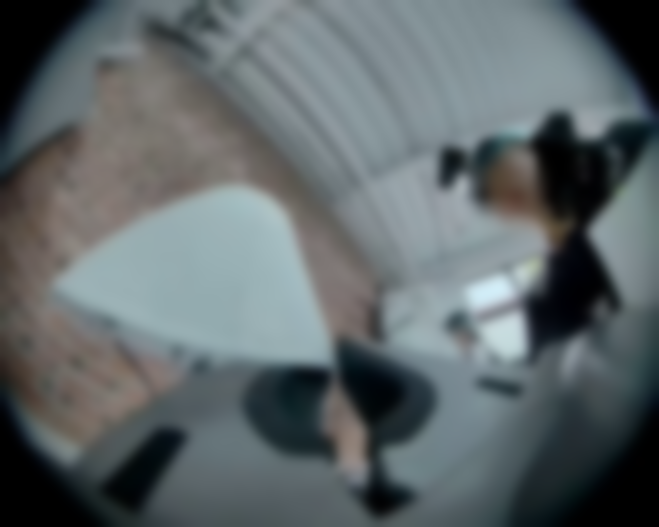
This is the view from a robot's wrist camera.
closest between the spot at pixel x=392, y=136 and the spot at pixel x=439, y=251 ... the spot at pixel x=392, y=136
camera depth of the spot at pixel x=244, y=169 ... 72 cm
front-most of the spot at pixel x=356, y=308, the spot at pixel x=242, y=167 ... the spot at pixel x=242, y=167
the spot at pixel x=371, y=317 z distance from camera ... 145 cm
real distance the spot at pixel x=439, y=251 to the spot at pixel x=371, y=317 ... 173 cm
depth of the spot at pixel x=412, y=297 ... 126 cm
